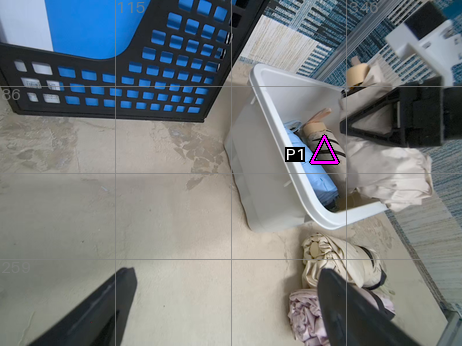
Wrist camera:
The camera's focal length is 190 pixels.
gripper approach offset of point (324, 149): 29.8 centimetres
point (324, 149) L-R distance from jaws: Right by 19.3 centimetres
